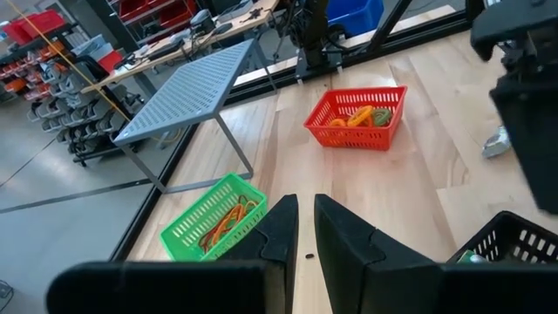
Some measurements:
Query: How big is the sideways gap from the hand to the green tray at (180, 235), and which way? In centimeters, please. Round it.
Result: left by 17 centimeters
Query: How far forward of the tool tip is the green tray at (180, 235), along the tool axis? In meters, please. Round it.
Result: 0.29 meters
